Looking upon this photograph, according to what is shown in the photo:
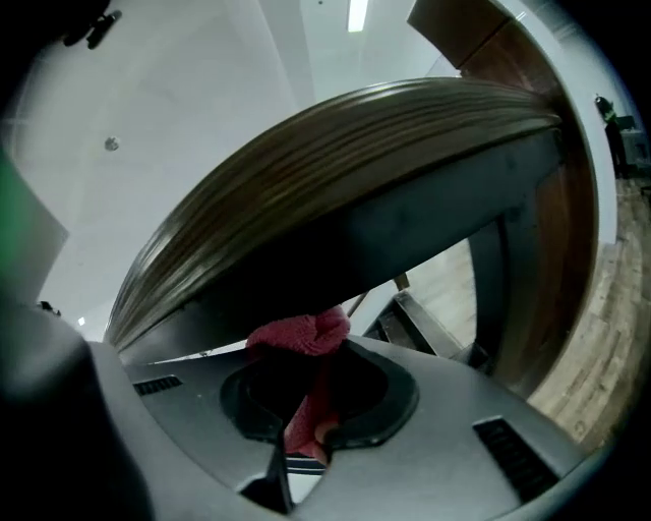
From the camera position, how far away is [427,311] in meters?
1.13

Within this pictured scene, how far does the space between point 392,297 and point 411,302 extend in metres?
0.30

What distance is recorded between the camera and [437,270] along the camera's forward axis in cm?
155.9

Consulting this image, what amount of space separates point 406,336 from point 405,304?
29.9cm

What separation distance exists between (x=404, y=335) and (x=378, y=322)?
0.41 metres

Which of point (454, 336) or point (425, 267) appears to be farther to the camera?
point (425, 267)

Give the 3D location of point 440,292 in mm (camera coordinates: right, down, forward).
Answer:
(1128, 344, 1239)

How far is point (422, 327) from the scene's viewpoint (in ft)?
3.36

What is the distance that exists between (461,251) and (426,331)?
1.31 m

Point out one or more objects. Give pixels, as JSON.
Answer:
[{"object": "handrail", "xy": [336, 154]}, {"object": "red cloth", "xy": [302, 335]}]

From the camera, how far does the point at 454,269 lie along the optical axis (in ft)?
4.60

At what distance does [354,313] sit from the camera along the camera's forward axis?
1.75 metres

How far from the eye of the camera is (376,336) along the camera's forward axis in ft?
5.16

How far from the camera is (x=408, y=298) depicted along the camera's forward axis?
1.42 meters

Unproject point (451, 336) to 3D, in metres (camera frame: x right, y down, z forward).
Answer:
(0.886, 0.550, 0.810)

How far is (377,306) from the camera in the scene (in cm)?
168.8
